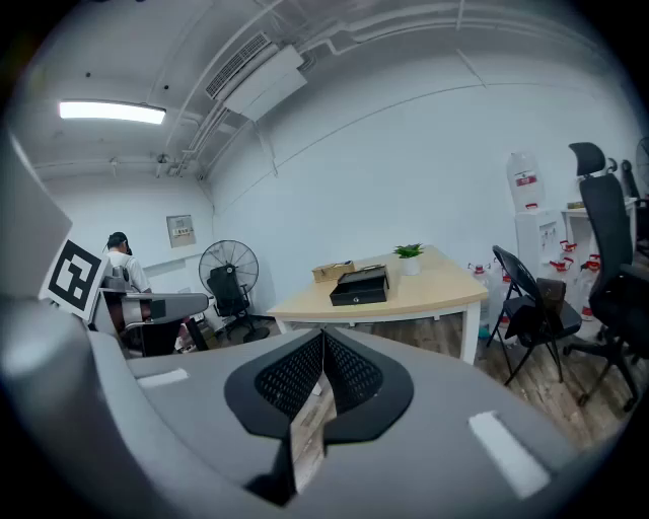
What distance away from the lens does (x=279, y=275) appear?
208.9cm

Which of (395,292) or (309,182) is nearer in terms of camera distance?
(395,292)

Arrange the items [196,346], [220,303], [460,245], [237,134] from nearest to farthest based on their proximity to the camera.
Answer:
[460,245] < [196,346] < [237,134] < [220,303]

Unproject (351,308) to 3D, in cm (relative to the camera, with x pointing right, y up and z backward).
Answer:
(10.2, -21.5, -58.9)

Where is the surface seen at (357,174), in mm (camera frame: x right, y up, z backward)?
(300, 763, -1345)

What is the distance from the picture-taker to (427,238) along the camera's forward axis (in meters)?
1.212

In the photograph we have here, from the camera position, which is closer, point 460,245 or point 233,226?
point 460,245

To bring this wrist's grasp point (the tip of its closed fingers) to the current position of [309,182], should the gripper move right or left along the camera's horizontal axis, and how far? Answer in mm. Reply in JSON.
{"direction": "left", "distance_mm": 168}

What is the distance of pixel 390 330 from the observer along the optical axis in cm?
140.3

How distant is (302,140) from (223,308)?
8.633 ft

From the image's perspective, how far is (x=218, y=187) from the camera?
2.308m

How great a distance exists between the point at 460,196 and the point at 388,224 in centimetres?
69.2

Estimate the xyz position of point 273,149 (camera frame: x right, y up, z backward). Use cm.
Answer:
(-67.0, 134.7, -167.3)

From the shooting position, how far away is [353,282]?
0.718 metres

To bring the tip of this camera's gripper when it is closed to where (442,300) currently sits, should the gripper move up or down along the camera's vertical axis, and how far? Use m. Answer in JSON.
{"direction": "down", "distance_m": 0.095}

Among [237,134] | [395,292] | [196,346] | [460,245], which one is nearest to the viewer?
[395,292]

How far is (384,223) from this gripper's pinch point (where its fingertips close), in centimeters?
140.3

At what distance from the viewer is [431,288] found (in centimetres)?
52.0

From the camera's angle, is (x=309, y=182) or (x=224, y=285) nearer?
(x=309, y=182)

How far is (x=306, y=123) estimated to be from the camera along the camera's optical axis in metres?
1.414

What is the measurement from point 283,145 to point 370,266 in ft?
5.640

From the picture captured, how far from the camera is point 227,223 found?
7.768 ft

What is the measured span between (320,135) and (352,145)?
38.6 centimetres

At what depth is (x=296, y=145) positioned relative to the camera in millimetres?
1531

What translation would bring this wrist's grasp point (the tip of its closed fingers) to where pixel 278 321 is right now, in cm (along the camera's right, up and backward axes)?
(-26.5, -33.0, -71.0)

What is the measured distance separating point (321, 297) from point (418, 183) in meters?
1.223

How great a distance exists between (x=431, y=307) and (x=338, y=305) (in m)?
0.365
